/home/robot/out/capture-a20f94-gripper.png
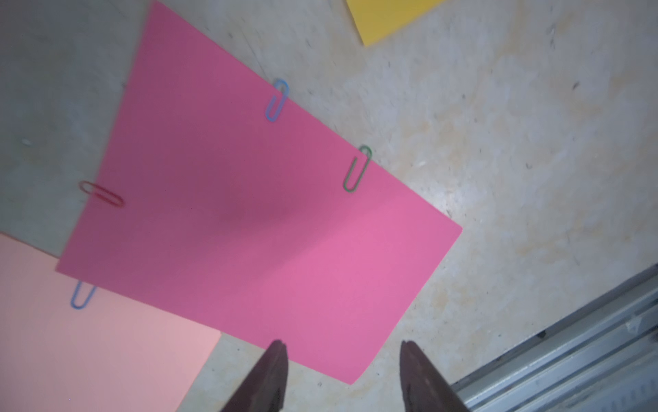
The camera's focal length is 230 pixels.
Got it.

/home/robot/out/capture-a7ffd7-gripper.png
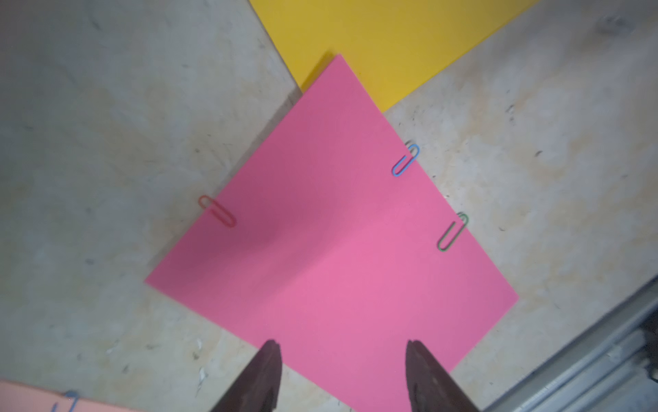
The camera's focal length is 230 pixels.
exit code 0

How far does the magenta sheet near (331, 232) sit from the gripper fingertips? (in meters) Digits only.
0.059

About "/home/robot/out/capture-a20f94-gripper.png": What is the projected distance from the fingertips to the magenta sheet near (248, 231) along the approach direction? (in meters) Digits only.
0.061

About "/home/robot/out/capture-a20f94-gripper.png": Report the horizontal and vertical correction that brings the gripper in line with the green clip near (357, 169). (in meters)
right: 0.013, then up: 0.050

